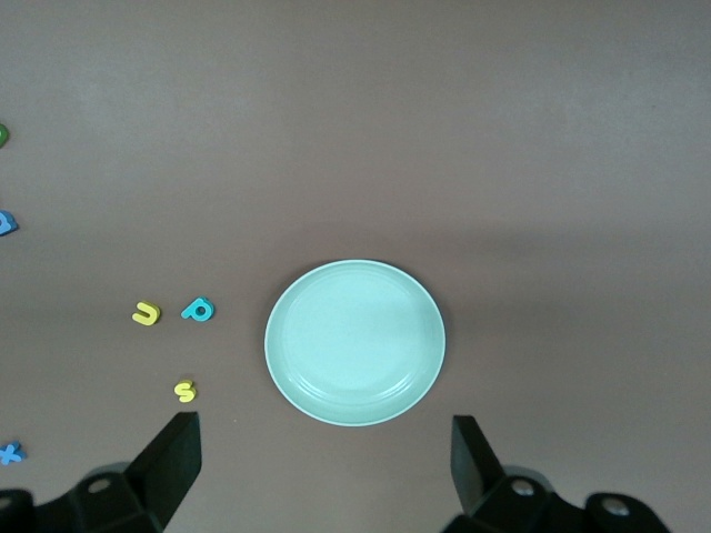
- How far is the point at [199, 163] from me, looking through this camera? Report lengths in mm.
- ~441 mm.
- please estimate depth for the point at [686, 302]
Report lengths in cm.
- ~50 cm.
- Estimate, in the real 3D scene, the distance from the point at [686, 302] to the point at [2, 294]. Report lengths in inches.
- ~30 in.
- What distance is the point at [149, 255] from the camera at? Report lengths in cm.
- ~46 cm.
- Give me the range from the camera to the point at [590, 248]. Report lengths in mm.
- ~476 mm.
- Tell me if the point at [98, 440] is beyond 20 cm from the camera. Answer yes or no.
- Yes.
